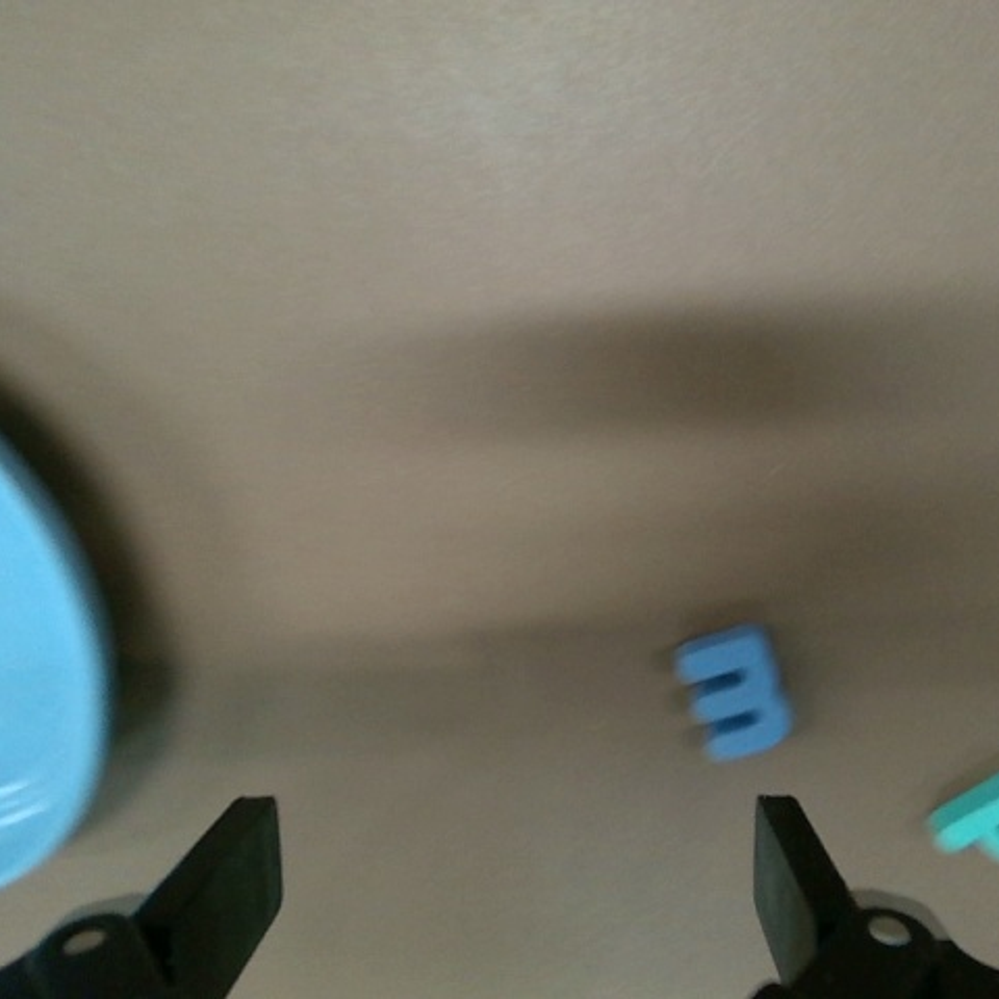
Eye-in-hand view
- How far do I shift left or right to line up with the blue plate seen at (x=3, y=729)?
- Roughly 16.5 cm to the left for the blue plate seen at (x=3, y=729).
